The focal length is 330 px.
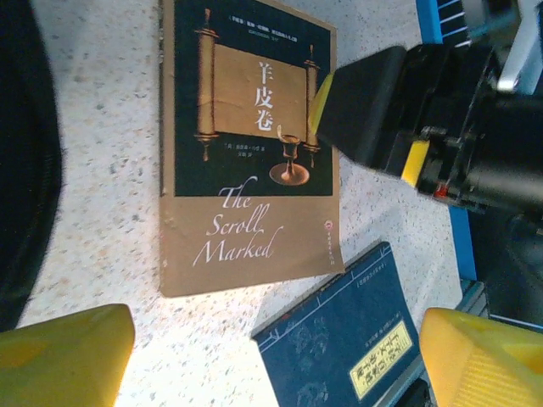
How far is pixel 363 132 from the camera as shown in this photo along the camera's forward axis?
0.161 m

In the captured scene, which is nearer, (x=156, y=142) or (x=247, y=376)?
(x=156, y=142)

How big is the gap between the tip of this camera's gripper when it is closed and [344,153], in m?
0.101

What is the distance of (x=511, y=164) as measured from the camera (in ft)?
0.474

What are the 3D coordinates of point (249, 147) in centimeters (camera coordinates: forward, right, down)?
(23.3, -1.6, -3.9)

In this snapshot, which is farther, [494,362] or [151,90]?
[151,90]

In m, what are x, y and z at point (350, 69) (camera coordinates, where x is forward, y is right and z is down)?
(0.171, 0.041, -0.070)

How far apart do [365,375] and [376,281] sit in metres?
0.090

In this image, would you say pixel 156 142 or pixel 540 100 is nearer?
pixel 540 100

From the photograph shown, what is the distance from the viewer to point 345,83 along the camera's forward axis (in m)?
0.172

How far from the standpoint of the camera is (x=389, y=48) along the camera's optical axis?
0.511 ft

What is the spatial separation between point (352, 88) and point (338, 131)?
0.074 ft

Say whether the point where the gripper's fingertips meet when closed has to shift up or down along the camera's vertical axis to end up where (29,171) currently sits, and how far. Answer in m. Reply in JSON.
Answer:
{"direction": "up", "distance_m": 0.047}

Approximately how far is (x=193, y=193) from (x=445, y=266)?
387 mm

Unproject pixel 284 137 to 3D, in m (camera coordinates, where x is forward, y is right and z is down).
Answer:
(0.251, 0.010, -0.050)

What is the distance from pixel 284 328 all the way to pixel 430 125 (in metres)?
0.190

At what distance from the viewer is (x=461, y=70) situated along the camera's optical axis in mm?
141

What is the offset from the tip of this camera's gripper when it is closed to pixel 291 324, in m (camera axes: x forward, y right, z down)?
(0.176, 0.015, 0.065)

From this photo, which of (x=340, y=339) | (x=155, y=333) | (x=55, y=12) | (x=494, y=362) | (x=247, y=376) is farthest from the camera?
(x=340, y=339)

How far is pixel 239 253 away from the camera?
0.228 m

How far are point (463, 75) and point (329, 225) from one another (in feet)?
0.523

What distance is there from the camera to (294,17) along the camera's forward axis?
9.94 inches

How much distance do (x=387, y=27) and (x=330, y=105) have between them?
24.9 centimetres

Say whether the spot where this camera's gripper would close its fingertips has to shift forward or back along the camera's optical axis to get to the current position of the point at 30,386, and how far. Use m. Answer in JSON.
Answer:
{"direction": "back", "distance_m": 0.036}

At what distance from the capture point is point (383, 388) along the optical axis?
33.4 centimetres

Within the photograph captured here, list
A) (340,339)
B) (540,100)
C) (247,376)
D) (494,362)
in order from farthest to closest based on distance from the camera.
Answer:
1. (340,339)
2. (247,376)
3. (540,100)
4. (494,362)

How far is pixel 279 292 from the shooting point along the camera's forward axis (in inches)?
10.77
